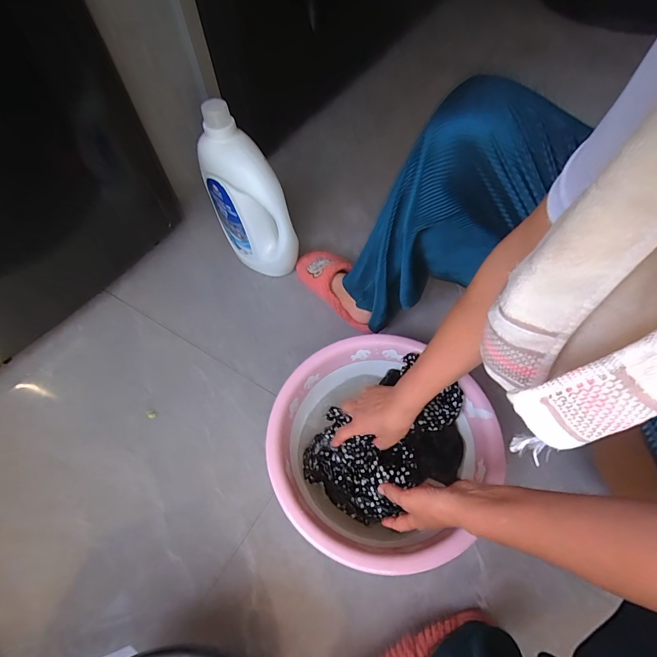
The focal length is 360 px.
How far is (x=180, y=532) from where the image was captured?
62.3 cm

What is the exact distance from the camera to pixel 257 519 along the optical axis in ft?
2.051

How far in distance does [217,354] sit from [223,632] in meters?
0.479

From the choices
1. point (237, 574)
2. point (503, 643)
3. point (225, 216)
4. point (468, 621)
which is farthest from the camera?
point (225, 216)

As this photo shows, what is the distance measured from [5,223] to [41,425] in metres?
0.588

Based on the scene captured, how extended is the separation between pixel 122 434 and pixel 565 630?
80.3 centimetres

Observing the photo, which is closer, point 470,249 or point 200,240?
point 470,249

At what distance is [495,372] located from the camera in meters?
0.291

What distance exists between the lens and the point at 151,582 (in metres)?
0.574

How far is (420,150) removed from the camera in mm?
468

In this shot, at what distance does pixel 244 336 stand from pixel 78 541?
0.462 meters

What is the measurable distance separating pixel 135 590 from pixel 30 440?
37.0 cm

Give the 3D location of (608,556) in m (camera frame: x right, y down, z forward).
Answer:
(0.211, 0.172, 0.275)

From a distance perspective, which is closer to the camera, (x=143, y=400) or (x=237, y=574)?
(x=237, y=574)

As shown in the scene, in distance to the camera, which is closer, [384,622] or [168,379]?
[384,622]

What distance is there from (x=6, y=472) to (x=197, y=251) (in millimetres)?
581

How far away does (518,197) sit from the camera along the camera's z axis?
0.418m

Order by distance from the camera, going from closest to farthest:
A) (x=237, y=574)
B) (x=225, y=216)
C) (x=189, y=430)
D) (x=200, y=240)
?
(x=237, y=574), (x=189, y=430), (x=225, y=216), (x=200, y=240)

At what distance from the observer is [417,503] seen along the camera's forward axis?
1.420 ft

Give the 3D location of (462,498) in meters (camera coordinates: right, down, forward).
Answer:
(0.148, 0.188, 0.402)

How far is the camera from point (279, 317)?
2.821 feet

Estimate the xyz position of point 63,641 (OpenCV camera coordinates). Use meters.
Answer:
(-0.383, 0.451, 0.526)

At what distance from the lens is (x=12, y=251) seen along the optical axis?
1.027 meters
